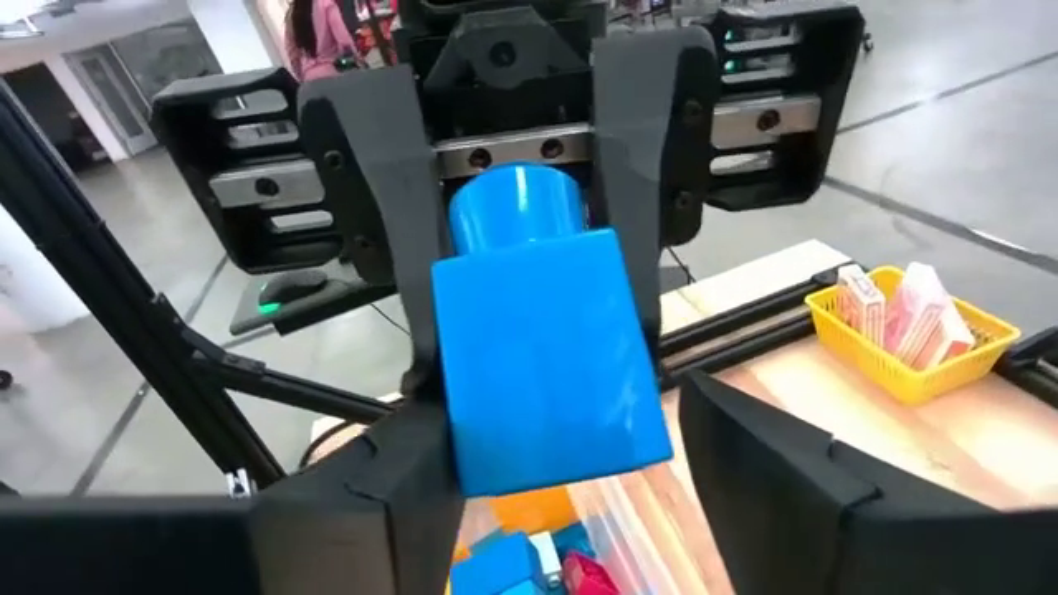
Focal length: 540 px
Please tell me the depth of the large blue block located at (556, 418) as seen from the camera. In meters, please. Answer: Around 0.083 m.
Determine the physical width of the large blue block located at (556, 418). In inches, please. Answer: Looks like 1.3 in.
